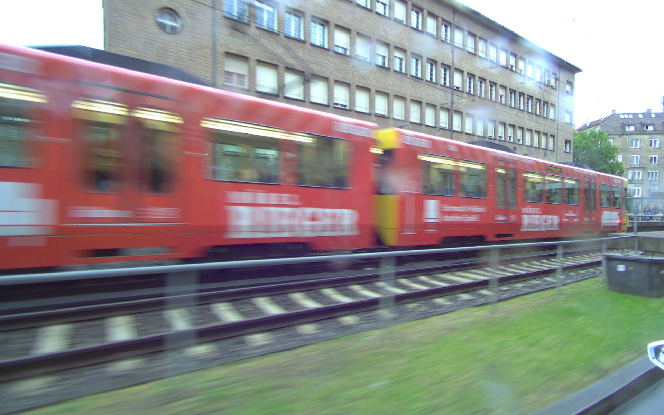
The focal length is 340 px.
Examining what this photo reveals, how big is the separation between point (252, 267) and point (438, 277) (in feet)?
14.5

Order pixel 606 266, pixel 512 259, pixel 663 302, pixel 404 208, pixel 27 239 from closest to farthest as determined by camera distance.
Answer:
pixel 27 239, pixel 663 302, pixel 606 266, pixel 404 208, pixel 512 259

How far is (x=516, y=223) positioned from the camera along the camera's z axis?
1231 cm

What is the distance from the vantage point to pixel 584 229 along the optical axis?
16.8 m

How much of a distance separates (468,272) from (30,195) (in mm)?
8631

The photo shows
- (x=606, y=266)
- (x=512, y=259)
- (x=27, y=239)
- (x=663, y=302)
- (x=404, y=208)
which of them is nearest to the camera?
(x=27, y=239)

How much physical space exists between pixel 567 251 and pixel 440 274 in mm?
7852

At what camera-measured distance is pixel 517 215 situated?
484 inches

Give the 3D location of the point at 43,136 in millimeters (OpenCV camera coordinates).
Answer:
(-4118, -999, 4818)

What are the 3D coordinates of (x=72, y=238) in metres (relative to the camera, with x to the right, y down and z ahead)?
(-3.88, 0.41, 5.04)

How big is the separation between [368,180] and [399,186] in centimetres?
139

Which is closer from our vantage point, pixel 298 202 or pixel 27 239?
pixel 27 239

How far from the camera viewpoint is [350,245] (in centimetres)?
807

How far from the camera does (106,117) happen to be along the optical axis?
17.1ft

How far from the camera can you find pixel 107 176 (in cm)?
524

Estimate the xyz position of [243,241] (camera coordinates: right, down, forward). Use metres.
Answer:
(-1.74, 0.58, 6.52)

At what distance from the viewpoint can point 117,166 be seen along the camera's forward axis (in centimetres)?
530

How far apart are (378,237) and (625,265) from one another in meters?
4.79

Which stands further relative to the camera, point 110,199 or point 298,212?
point 298,212

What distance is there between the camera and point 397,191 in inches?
372

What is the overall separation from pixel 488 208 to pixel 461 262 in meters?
3.15

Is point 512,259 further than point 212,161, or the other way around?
point 512,259

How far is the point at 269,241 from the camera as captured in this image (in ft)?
22.5
